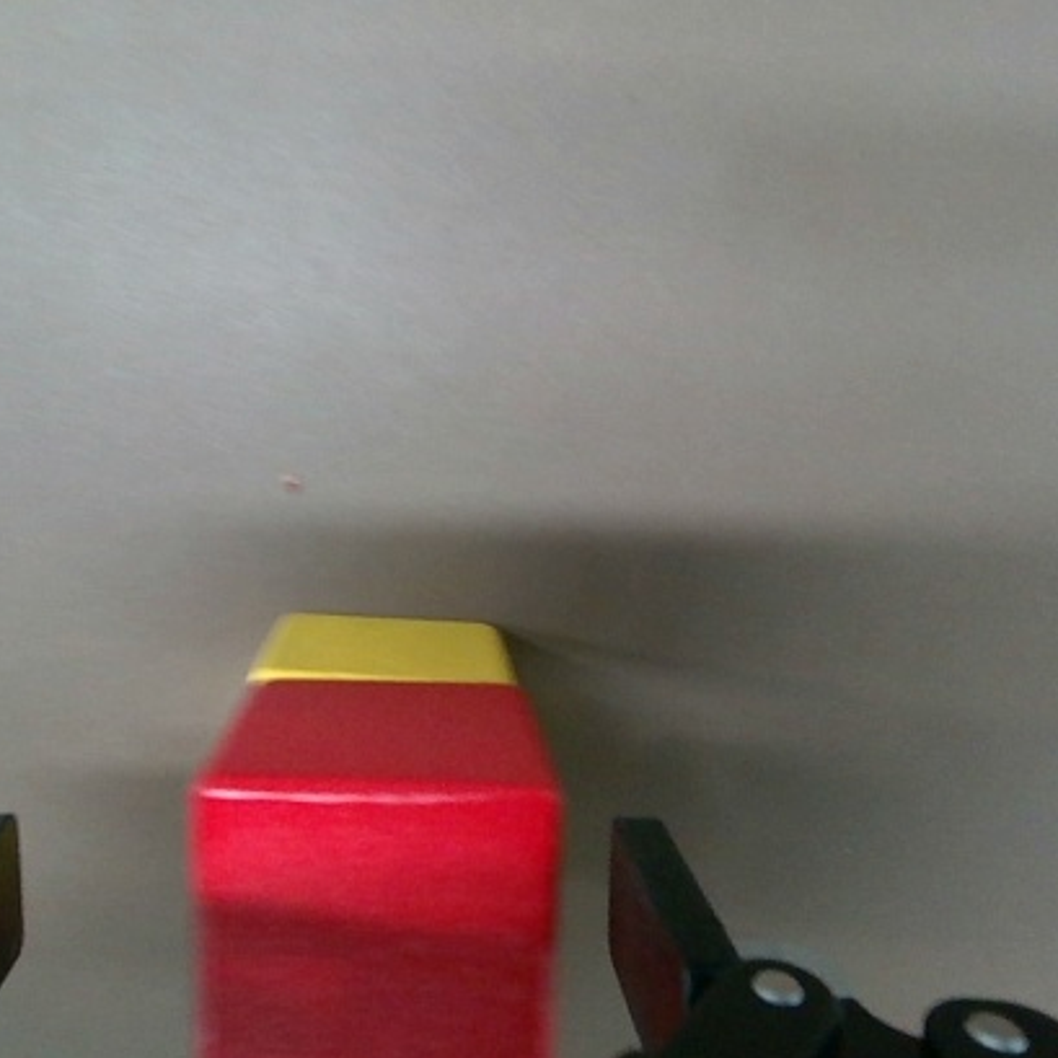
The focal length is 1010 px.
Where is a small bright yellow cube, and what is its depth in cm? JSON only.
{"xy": [386, 647], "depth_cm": 20.8}
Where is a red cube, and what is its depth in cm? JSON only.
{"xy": [378, 878], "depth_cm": 14.3}
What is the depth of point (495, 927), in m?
0.143
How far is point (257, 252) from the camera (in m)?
0.225
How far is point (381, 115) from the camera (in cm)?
22.1
